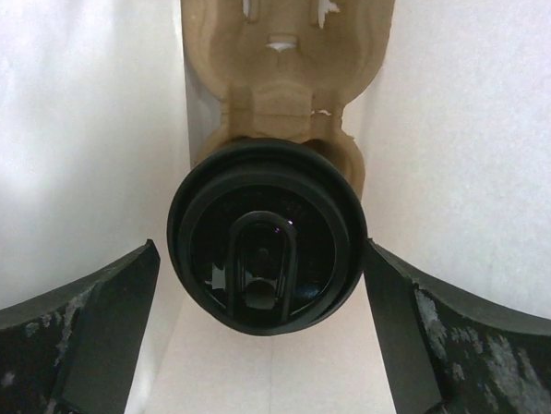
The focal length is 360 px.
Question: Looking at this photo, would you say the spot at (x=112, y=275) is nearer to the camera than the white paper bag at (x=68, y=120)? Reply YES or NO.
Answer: YES

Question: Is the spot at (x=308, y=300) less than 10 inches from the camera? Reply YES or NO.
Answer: YES

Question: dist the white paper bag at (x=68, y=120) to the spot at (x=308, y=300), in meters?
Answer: 0.15 meters or so.

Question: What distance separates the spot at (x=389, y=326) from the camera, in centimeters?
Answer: Around 12 centimeters.

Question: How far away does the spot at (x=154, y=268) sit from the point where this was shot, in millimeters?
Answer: It's roughly 146 millimeters from the lens.

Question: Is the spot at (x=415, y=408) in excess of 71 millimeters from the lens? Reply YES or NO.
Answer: YES

